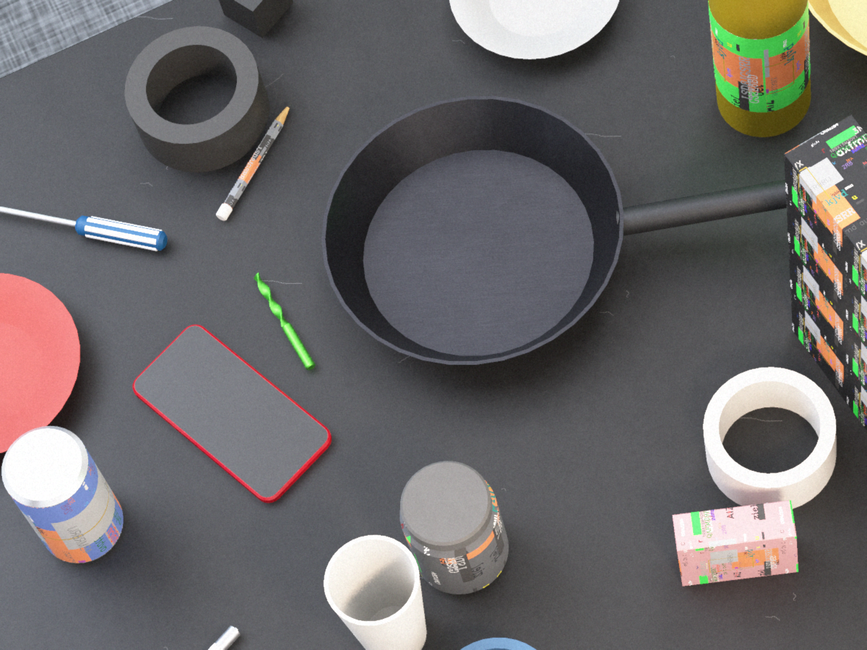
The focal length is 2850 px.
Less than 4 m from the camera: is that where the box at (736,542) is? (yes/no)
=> yes
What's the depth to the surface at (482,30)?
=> 2.36 m
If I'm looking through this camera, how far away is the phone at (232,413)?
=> 2.24 m
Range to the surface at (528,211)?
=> 2.29 m
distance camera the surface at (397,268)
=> 2.28 m
